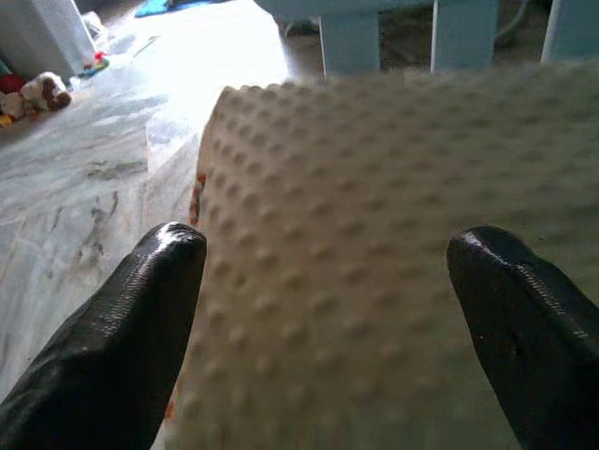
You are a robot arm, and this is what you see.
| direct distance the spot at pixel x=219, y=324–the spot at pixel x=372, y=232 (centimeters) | 8.3 |
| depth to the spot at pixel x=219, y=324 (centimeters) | 17.4 |
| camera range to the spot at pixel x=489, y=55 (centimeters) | 30.5 |
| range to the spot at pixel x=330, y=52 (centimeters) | 30.5 |
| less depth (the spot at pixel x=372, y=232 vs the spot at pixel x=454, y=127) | spot at pixel x=372, y=232 |
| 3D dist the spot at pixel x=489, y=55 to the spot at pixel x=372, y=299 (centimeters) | 24.8 |
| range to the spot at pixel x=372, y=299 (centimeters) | 16.5 |
